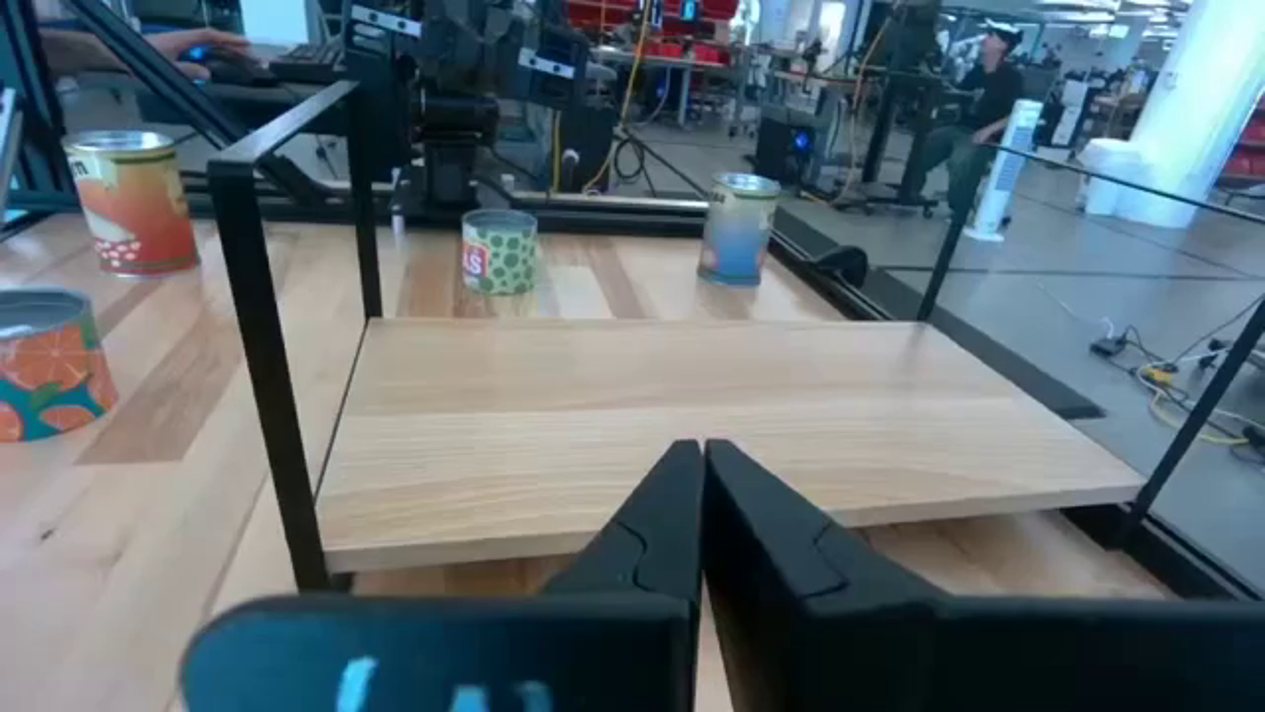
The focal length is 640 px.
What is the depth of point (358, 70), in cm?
50.8
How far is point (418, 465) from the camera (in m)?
0.279
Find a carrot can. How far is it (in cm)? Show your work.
Pixel: (60, 394)
Endpoints: (59, 289), (59, 432)
Size in the image = 432 − 289 = 143 px
True size ≈ 7.6 cm
Distance from the camera = focal length × true size ÷ size in the image = 640 × 7.6 ÷ 143 = 34.0 cm
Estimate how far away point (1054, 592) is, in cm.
32.2
